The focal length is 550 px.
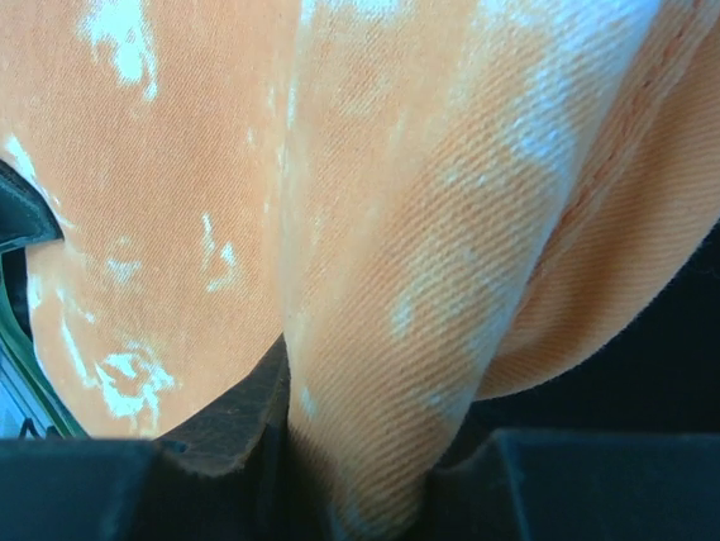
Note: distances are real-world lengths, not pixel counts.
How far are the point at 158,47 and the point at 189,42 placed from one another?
0.01 metres

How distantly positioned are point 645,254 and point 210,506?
73 millimetres

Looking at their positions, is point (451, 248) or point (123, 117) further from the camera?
point (123, 117)

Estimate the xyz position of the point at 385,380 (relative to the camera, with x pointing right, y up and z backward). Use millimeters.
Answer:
(3, -14, -69)

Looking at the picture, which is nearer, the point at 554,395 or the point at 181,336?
the point at 181,336

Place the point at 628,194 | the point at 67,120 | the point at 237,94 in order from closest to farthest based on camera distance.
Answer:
the point at 628,194 → the point at 237,94 → the point at 67,120

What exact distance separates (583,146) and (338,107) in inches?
1.51

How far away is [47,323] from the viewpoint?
19.5 centimetres

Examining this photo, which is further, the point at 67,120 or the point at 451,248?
the point at 67,120

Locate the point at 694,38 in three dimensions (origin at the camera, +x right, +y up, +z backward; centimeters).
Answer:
(4.2, 2.9, -6.9)

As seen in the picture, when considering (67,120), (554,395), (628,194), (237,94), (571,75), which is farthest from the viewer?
(554,395)

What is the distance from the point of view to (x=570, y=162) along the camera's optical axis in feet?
0.21

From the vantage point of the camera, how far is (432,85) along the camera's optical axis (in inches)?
2.65

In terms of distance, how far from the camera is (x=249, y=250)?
0.15m

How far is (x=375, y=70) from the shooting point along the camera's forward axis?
80 millimetres

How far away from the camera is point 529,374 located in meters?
0.10

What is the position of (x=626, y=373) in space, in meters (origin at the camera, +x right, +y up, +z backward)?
(0.129, -0.050, -0.267)

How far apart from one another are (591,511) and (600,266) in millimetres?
65

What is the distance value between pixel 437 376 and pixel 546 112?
3.3 centimetres

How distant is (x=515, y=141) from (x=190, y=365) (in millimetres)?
141

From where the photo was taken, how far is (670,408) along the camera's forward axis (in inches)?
10.13

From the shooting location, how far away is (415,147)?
6.6 cm

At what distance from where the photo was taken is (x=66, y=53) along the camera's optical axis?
0.524 ft
